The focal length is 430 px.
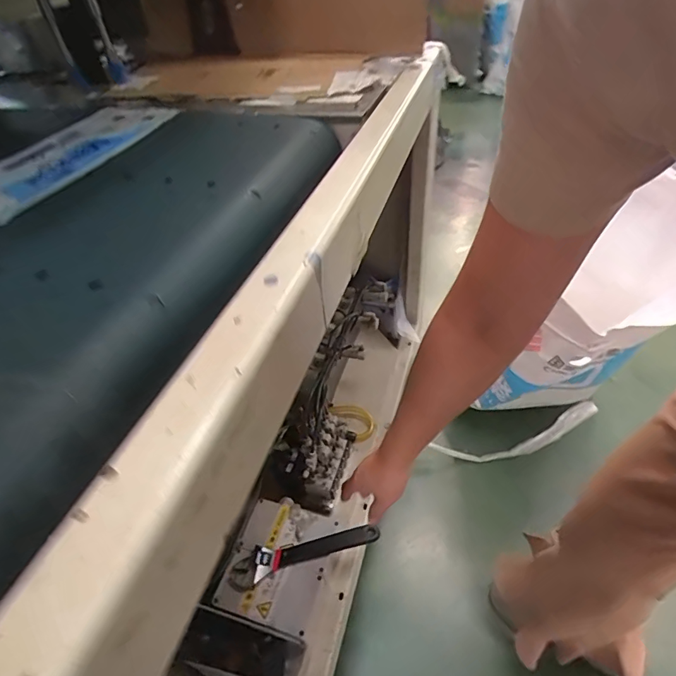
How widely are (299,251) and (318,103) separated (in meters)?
0.393

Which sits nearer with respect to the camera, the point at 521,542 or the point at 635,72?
the point at 635,72

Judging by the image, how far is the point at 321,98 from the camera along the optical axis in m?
0.623

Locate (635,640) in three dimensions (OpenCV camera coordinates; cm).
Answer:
(49.9, 50.7, 72.9)

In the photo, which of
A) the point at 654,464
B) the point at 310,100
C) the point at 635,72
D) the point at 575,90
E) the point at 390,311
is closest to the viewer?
the point at 635,72

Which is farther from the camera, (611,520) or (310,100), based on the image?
(310,100)

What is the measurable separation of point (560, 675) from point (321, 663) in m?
0.468

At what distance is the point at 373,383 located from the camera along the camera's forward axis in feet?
3.576

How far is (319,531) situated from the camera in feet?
2.436

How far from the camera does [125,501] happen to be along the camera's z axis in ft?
0.617

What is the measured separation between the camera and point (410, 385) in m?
0.442

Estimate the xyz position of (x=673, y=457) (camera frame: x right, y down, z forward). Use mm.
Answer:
(354, 126, 458)

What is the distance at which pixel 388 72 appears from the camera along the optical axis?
0.686 metres

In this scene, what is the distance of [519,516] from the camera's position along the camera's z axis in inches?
47.88

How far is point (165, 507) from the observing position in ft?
0.616

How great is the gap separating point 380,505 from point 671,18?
20.54 inches

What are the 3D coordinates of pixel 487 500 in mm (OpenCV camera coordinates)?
(422, 460, 1229)

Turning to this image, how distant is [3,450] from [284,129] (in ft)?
1.525

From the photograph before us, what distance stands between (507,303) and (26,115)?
870mm

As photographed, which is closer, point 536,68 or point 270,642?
point 536,68

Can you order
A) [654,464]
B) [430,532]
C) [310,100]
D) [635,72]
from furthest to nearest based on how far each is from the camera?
[430,532] > [310,100] > [654,464] > [635,72]

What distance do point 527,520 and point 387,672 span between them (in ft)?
1.944

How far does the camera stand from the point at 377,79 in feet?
2.125
